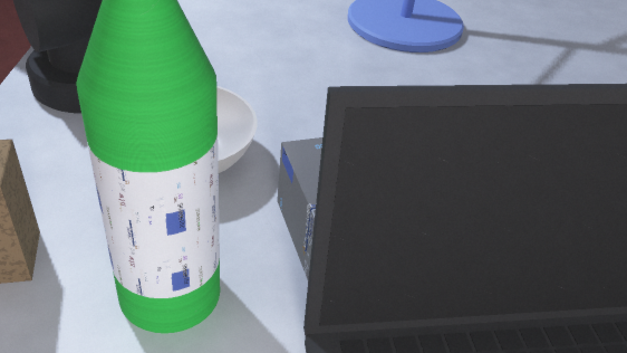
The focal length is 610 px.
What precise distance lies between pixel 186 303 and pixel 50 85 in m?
0.306

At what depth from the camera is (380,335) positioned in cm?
42.9

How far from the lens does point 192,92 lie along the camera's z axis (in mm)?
317

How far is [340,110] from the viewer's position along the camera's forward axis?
0.324m

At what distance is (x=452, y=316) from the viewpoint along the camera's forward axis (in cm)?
43.7

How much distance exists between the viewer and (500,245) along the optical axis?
15.82 inches

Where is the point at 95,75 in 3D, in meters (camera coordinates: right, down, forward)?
(-0.111, -0.051, 0.307)

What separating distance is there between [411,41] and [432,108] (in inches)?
17.99

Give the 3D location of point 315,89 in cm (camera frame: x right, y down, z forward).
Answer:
(0.2, -9.7, 68.9)

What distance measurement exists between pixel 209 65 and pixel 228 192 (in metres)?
0.225

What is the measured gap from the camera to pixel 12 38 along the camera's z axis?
7.532ft

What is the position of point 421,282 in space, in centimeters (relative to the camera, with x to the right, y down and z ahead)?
(7.2, 7.1, 41.0)

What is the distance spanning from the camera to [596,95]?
345 millimetres

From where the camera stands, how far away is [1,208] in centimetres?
40.0

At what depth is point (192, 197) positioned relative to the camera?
35.6 cm
